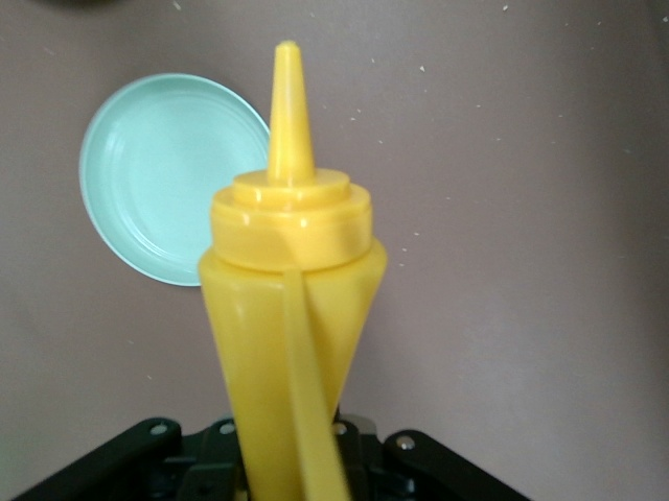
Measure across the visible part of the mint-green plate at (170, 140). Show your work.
True size: about 19.5 cm
Edges: (116, 254), (213, 81)
Size in pixels = sqrt((213 - 116)^2 + (254 - 81)^2) = 198 px
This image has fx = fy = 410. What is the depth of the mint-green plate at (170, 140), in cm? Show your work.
Distance from the camera = focal length * true size / size in pixels = 410 * 19.5 / 198 = 40.4 cm
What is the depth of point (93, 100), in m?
0.397
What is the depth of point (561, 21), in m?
0.362
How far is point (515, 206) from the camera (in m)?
0.398
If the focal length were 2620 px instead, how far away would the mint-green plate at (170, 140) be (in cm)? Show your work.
Distance from the camera = focal length * true size / size in pixels = 2620 * 19.5 / 198 = 258.0 cm
